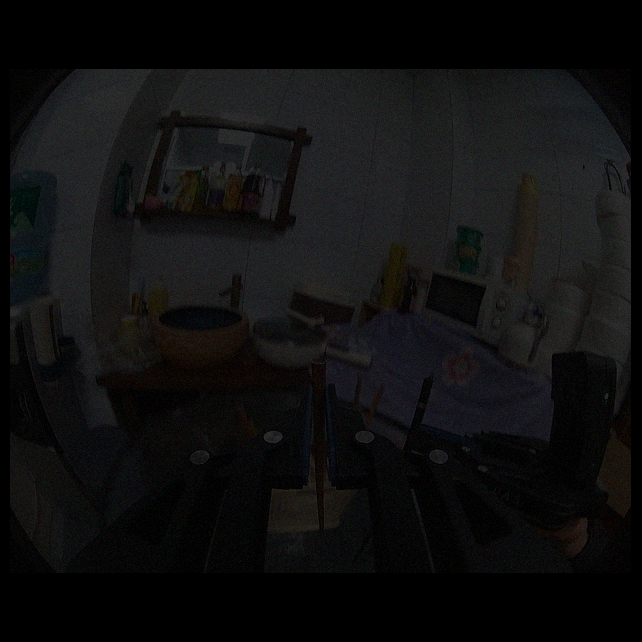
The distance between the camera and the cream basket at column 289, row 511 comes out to 10.4 inches.
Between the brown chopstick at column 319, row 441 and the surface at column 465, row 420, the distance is 30.4 inches.
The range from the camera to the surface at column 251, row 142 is 33.8 inches.
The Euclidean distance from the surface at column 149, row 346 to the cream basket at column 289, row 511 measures 28.8 inches.
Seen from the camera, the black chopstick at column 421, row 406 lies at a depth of 6.6 inches.
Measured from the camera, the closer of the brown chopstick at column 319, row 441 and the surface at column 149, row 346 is the brown chopstick at column 319, row 441.
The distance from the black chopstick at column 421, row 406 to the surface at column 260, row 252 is 42.3 inches.
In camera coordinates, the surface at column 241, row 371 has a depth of 31.1 inches.
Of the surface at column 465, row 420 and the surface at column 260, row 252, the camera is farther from the surface at column 260, row 252.
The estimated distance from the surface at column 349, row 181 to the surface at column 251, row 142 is 22.3 inches.
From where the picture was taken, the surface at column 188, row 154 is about 29.9 inches away.
